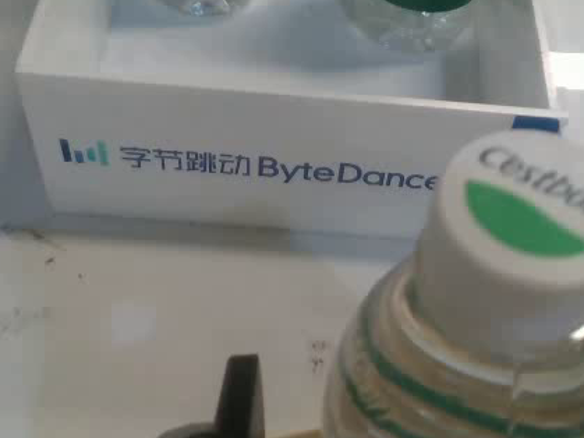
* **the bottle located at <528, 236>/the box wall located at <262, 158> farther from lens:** box wall
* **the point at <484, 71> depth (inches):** 16.5
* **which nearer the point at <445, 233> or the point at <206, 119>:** point at <445, 233>
